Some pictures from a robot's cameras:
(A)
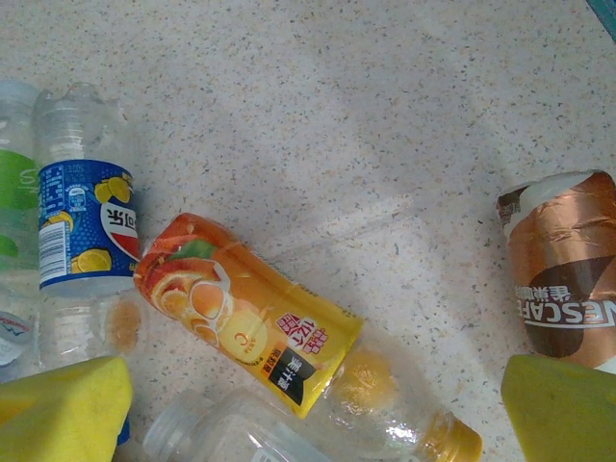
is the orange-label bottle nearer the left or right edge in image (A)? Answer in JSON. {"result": "left"}
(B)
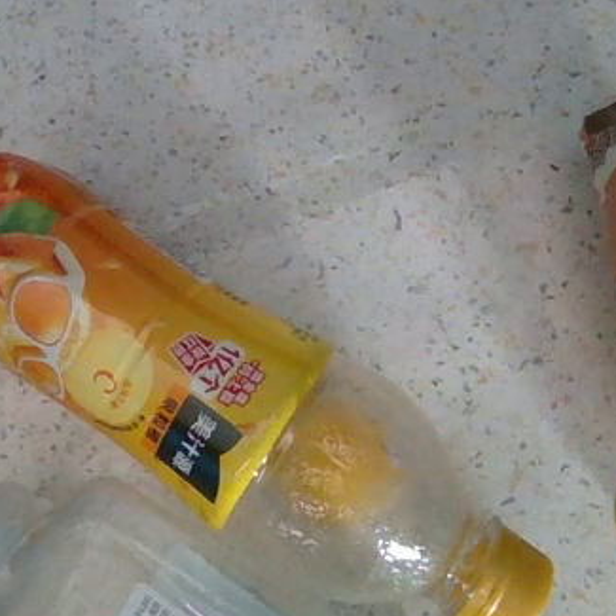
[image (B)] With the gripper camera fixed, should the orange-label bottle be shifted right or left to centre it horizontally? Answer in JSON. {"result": "right"}
